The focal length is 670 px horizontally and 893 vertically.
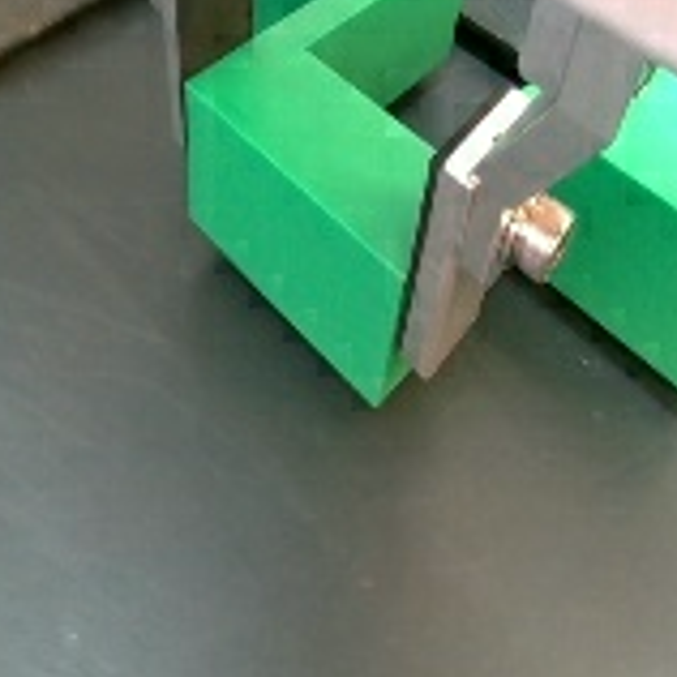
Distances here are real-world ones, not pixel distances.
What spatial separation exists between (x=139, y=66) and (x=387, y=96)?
0.079m

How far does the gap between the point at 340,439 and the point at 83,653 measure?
6.2 cm

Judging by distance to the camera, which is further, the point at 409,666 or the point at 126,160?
the point at 126,160

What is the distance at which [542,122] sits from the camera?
104 millimetres

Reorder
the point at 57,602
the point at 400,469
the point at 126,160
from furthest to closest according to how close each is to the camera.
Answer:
the point at 126,160, the point at 400,469, the point at 57,602

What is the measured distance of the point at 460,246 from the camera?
0.121 metres

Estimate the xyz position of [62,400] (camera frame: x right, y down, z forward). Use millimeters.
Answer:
(-62, 10, 144)

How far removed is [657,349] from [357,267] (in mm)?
77

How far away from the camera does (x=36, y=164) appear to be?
0.598 feet

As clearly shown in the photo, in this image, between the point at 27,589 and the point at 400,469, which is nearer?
the point at 27,589

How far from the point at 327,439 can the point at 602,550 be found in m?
0.059

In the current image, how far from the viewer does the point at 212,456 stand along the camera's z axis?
14.2 centimetres

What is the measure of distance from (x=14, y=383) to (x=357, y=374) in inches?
3.03

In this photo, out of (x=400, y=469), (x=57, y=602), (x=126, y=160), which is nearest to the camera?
(x=57, y=602)

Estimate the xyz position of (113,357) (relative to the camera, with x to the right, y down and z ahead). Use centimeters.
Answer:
(-5.2, 0.3, 15.2)

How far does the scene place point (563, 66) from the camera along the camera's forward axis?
0.100 m

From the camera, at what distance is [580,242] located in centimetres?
17.5

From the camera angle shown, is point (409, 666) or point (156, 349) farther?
point (156, 349)

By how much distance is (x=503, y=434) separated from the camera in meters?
0.154

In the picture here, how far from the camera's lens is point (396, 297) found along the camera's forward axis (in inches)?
5.33

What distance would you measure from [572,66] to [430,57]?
12.9 cm

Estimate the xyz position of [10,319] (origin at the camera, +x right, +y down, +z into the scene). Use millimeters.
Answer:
(-78, -3, 154)

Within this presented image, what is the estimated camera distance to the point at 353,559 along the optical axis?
0.134m
